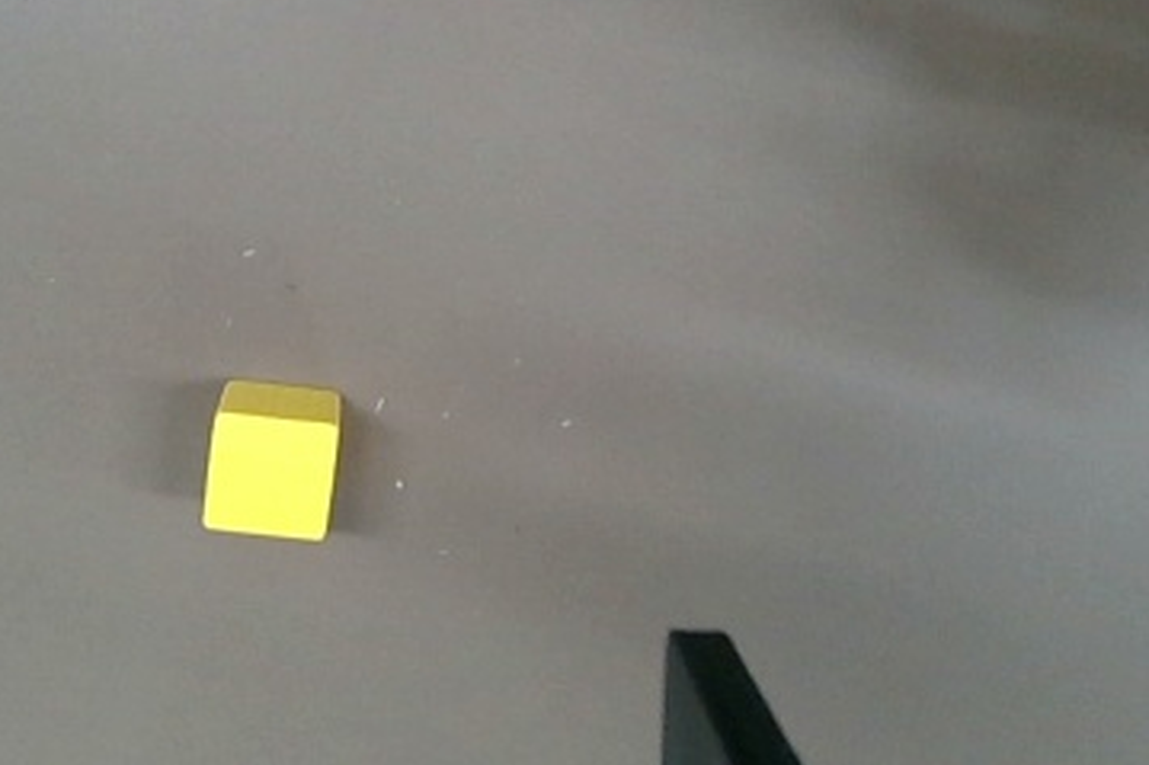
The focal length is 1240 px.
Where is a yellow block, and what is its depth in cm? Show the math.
Location: (273, 462)
Edges: (264, 534), (281, 385)
Size in pixels = sqrt((281 - 264)^2 + (534 - 385)^2) = 150 px
Physical size: about 6.2 cm
Depth = focal length * physical size / size in pixels = 1240 * 6.2 / 150 = 51.3 cm
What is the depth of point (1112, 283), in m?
0.532
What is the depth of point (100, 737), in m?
0.564
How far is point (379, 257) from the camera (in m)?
0.533
